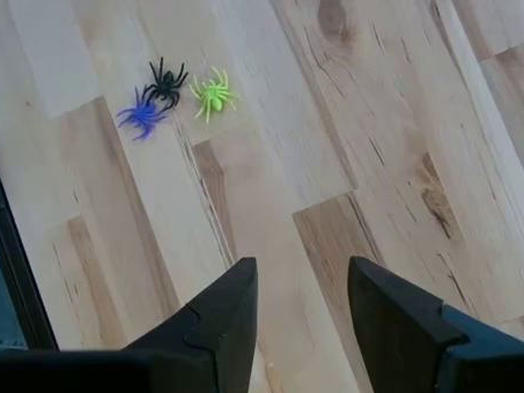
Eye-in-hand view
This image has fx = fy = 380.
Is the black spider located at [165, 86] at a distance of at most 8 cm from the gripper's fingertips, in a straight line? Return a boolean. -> false
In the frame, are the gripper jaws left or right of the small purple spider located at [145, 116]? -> right
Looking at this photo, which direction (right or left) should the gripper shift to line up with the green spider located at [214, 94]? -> left
